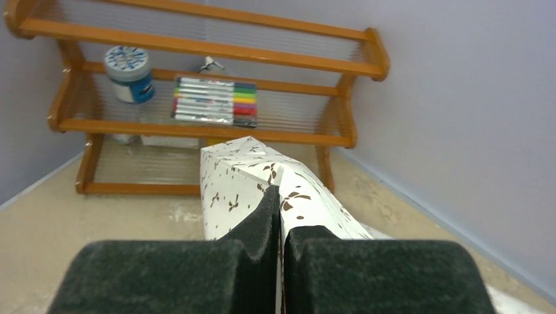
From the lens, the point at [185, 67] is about 607 mm away.
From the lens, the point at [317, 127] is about 550 mm away.
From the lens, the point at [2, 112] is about 423 mm away.
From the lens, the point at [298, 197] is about 122 mm away.
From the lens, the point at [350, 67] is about 426 mm away.
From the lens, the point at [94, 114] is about 457 mm away.
